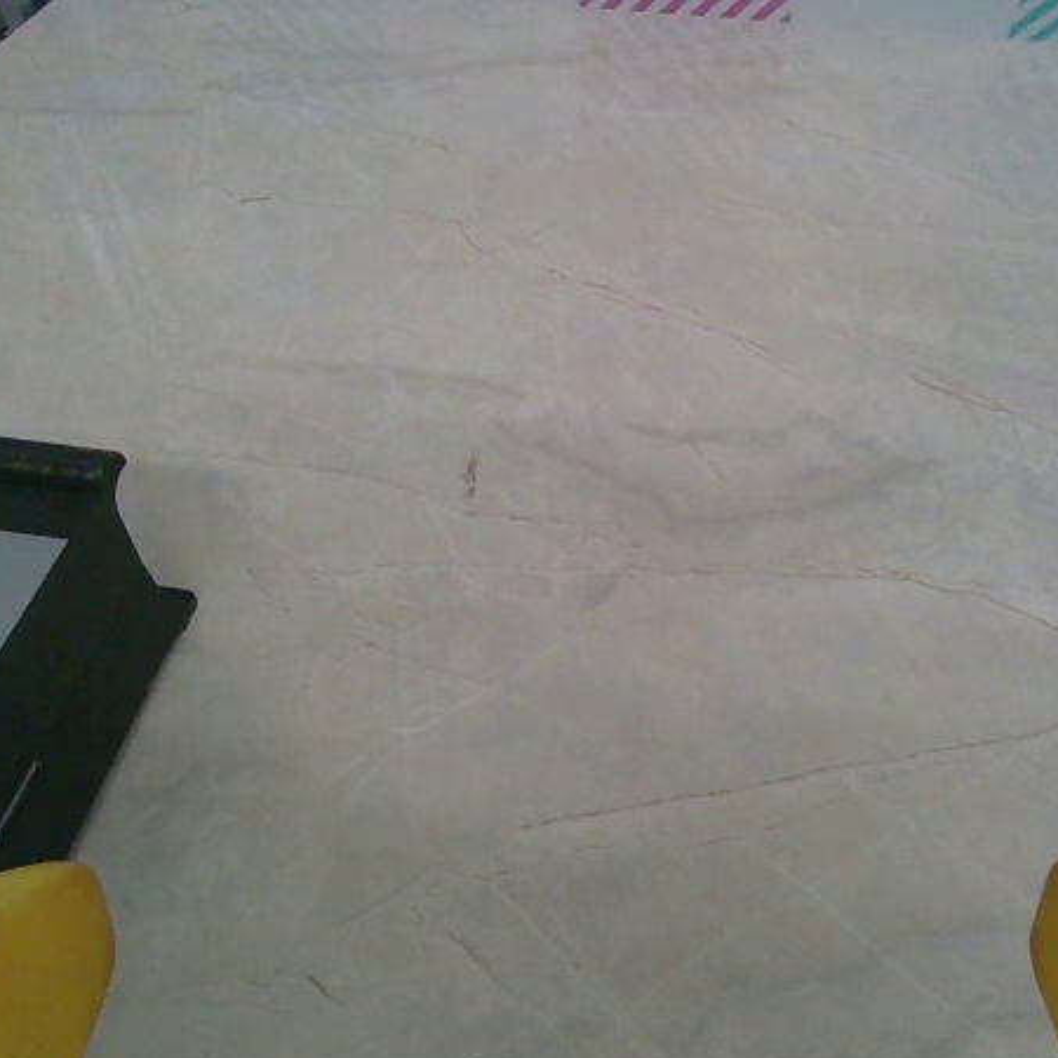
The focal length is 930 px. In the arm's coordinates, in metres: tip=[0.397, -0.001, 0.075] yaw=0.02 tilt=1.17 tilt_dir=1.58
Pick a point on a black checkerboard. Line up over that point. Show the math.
Black checkerboard: pixel (62, 647)
Spot straight below the gripper: (557, 1055)
Gap right in the image ≈ -0.078 m
Gap up in the image ≈ 0.052 m
Image right, in the arm's axes = (cos(yaw), sin(yaw)) = (cos(0.02), sin(0.02)) = (1.000, 0.020)
Image up, in the arm's axes = (-sin(yaw), cos(yaw)) = (-0.020, 1.000)
Move = gap right × image right + gap up × image up = -0.078 × (1.000, 0.020) + 0.052 × (-0.020, 1.000) = (-0.079, 0.050) m
Goal = tip + move = (0.397, -0.001) + (-0.079, 0.050) = (0.318, 0.049) m
Length of the move = √((-0.079)² + 0.050²) = 0.093 m
Lined up to begin with (within 0.02 m)? 0.093 ≥ 0.02, so no
